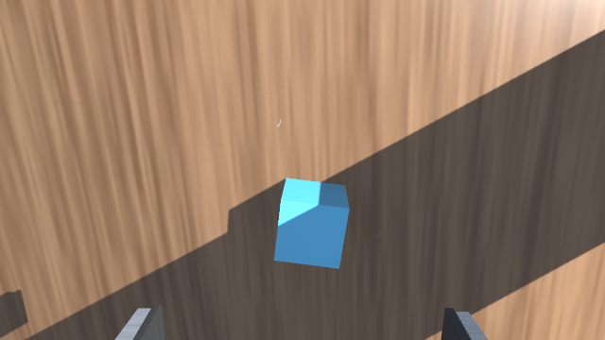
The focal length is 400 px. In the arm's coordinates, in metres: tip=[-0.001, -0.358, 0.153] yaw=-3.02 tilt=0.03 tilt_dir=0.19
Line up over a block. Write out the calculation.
Block: pixel (312, 223)
Where the gripper would land: (309, 208)
Gap right in the image ≈ 0.000 m
Gap up in the image ≈ -0.005 m
Image right, in the arm's axes = (cos(yaw), sin(yaw)) = (cos(-3.02), sin(-3.02)) = (-0.993, -0.121)
Image up, in the arm's axes = (-sin(yaw), cos(yaw)) = (0.121, -0.993)
Move = gap right × image right + gap up × image up = 0.000 × (-0.993, -0.121) + (-0.005) × (0.121, -0.993) = (-0.001, 0.005) m
Goal = tip + move = (-0.001, -0.358) + (-0.001, 0.005) = (-0.002, -0.353) m
Length of the move = √((-0.001)² + 0.005²) = 0.005 m
Lined up already (within 0.02 m)? 0.005 < 0.02, so yes
